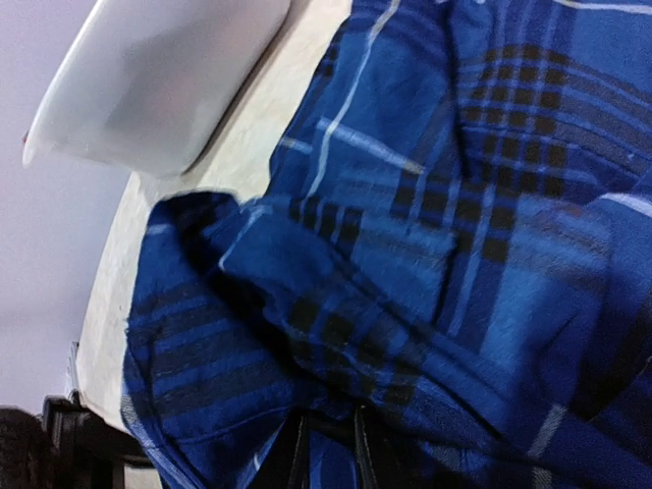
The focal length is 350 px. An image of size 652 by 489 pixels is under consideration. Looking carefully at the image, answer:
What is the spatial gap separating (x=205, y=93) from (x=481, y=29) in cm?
20.9

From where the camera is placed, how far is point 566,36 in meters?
0.090

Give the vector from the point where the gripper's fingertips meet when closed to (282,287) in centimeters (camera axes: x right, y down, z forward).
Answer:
(-1.6, -3.8, 2.0)

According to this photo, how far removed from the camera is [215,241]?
12.9 centimetres

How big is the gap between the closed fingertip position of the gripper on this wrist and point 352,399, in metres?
0.010

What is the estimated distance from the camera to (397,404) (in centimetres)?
8.7

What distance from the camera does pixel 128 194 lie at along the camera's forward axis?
0.442 meters

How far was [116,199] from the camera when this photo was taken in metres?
0.506

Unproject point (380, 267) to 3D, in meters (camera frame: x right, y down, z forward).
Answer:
(0.016, 0.007, 0.104)

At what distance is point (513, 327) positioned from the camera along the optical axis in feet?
0.246

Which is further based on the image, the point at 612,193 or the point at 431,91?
the point at 431,91

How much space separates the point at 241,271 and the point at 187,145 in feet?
0.643

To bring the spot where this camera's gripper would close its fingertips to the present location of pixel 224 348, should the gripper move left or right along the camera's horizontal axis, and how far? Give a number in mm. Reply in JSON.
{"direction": "left", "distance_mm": 35}

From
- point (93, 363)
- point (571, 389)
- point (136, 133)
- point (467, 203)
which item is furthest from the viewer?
point (93, 363)

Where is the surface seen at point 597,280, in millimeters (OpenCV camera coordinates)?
(61, 8, 62)

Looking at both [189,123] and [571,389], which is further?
[189,123]

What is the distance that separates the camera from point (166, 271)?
0.120 m

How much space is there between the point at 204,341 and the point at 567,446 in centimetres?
11.3

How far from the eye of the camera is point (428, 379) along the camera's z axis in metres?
0.085

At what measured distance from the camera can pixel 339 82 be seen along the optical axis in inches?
5.02

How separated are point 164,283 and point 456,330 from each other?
10.0 cm

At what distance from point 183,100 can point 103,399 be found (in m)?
0.386

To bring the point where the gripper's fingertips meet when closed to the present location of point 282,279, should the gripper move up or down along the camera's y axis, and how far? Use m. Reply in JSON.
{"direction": "up", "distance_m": 0.041}

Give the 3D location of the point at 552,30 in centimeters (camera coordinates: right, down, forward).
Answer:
(8.4, -7.9, 9.4)

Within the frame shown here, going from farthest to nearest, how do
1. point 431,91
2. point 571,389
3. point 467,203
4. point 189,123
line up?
1. point 189,123
2. point 431,91
3. point 467,203
4. point 571,389

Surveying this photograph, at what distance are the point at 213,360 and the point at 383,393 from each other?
0.056 m

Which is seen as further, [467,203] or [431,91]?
[431,91]
